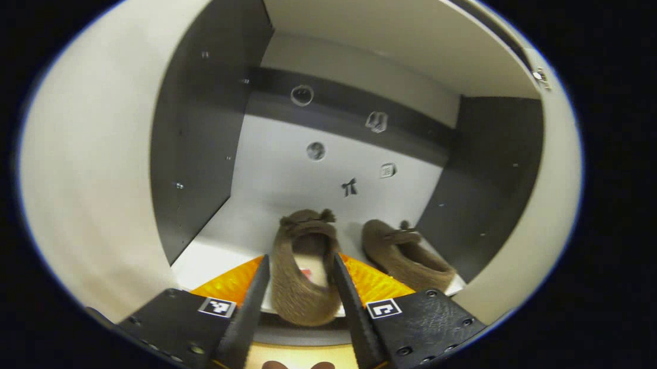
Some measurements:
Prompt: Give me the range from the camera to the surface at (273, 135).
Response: About 13.3 inches.

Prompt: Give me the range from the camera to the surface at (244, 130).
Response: About 12.7 inches.

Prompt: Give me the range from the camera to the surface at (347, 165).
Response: About 15.4 inches.

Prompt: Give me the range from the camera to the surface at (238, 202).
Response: About 14.4 inches.

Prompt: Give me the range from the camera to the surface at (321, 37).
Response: About 10.6 inches.

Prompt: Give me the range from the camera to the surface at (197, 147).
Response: About 7.1 inches.

